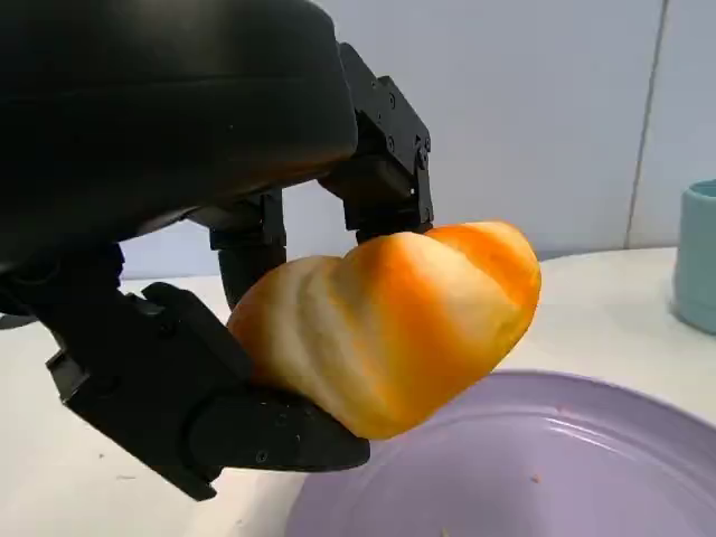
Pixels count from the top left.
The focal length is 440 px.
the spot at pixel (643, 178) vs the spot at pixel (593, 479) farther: the spot at pixel (643, 178)
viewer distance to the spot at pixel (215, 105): 6.2 cm
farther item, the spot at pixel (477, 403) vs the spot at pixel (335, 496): the spot at pixel (477, 403)
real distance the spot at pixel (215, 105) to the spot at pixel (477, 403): 21.7 cm
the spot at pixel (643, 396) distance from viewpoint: 21.5 cm
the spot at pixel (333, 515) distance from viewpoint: 19.7 cm
